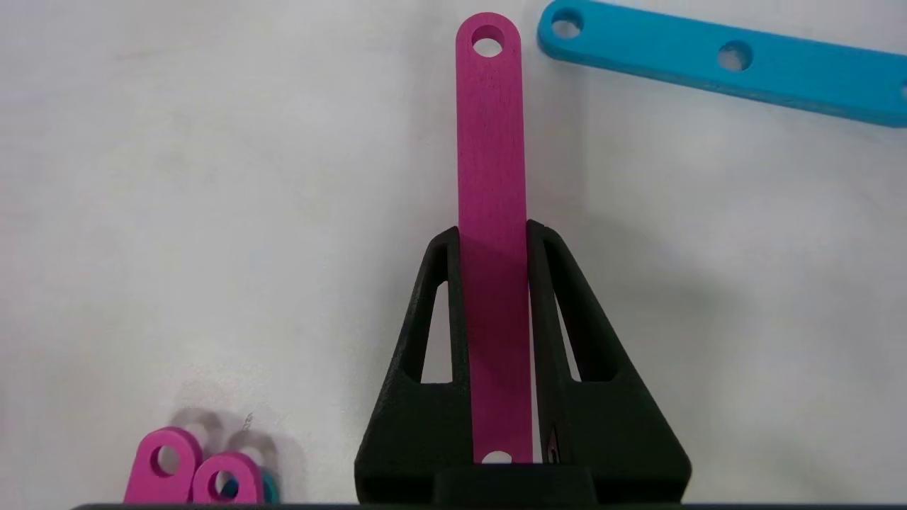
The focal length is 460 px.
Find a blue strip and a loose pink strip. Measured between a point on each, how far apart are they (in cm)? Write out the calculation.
Blue strip: pixel (723, 64), depth ≈ 14.2 cm
Loose pink strip: pixel (492, 177), depth ≈ 12.8 cm
Difference across the image ≈ 8.2 cm
Depth difference = 14.2 - 12.8 = 1.4 cm
Total distance = √(difference across the image² + depth difference²) = √(8.2² + 1.4²) = 8.3 cm
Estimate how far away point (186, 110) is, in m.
0.162
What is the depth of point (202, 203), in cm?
15.8
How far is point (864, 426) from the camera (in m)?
0.130
